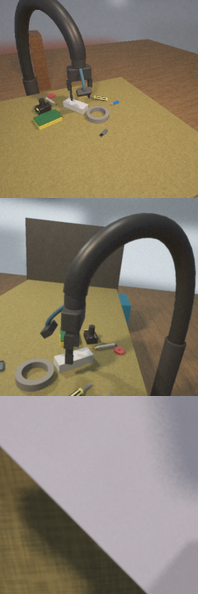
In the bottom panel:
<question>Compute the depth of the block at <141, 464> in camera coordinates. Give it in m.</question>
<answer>0.109 metres</answer>
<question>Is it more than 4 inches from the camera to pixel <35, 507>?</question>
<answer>yes</answer>
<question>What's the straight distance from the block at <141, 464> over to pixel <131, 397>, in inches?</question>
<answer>0.7 inches</answer>
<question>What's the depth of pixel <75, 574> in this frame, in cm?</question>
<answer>17.3 centimetres</answer>
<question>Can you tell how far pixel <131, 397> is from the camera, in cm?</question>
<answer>9.9 centimetres</answer>
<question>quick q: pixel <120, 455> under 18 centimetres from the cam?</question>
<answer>yes</answer>
